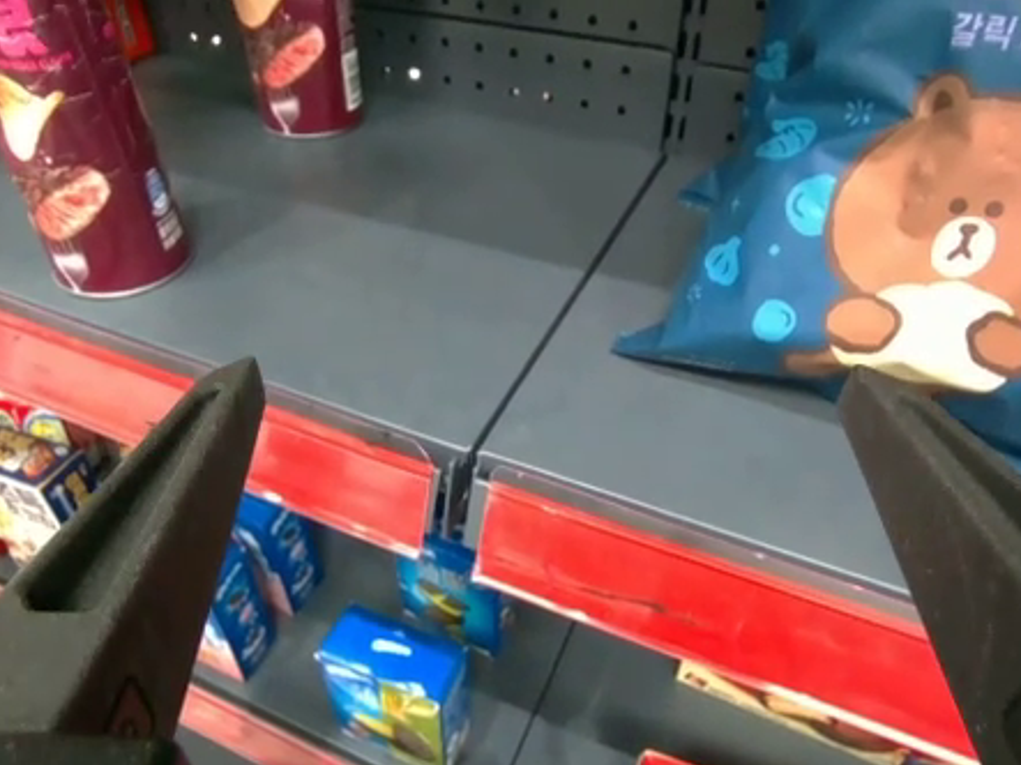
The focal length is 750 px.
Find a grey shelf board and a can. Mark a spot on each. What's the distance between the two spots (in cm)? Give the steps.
Grey shelf board: pixel (724, 457), depth ≈ 28.6 cm
Can: pixel (33, 42), depth ≈ 27.9 cm
Offset across the image ≈ 30.4 cm
Depth offset = 28.6 - 27.9 = 0.7 cm
Total distance = sqrt(offset across the image^2 + depth offset^2) = sqrt(30.4^2 + 0.7^2) = 30.4 cm
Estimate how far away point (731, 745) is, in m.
0.600
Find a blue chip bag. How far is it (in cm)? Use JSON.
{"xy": [959, 194], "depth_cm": 23.4}
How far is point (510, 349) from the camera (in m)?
0.330
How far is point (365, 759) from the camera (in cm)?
58.9
